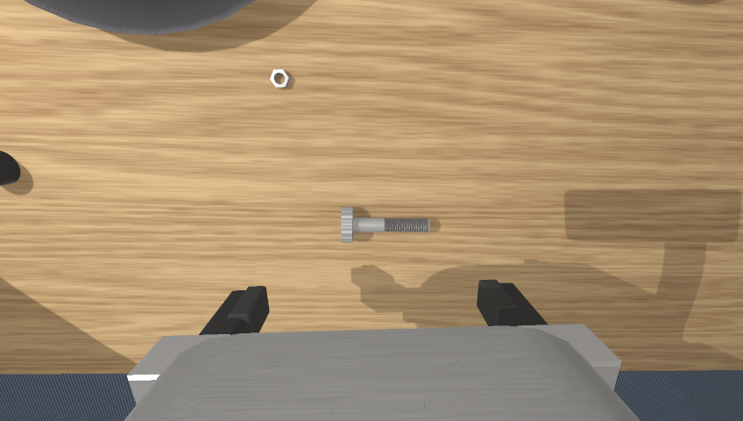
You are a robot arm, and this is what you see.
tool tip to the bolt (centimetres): 7
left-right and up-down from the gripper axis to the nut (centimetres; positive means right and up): [-6, 10]
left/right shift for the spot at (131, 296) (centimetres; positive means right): -18
